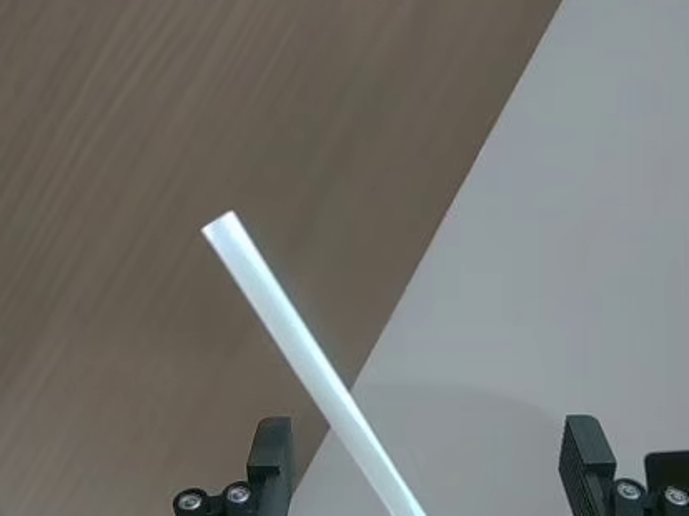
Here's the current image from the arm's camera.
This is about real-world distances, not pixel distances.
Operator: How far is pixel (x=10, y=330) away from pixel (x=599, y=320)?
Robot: Measured point to point, pixel (x=10, y=330) and pixel (x=599, y=320) are 54.3 centimeters apart.
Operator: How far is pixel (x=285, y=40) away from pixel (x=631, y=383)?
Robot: Measured point to point, pixel (x=285, y=40) and pixel (x=631, y=383) are 47.5 centimeters apart.
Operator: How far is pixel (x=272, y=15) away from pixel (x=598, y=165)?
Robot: Measured point to point, pixel (x=272, y=15) and pixel (x=598, y=165) are 45.2 centimeters apart.
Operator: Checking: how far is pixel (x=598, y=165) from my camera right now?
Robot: The distance from the camera to pixel (x=598, y=165) is 68.9 centimeters.
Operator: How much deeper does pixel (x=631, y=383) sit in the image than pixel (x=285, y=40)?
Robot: The additional distance from the camera to pixel (x=631, y=383), beyond pixel (x=285, y=40), is 24.9 centimeters.
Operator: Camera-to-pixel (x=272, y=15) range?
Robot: The distance between the camera and pixel (x=272, y=15) comes out to 36.1 centimeters.
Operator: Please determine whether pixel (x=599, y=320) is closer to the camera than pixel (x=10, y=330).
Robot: No.
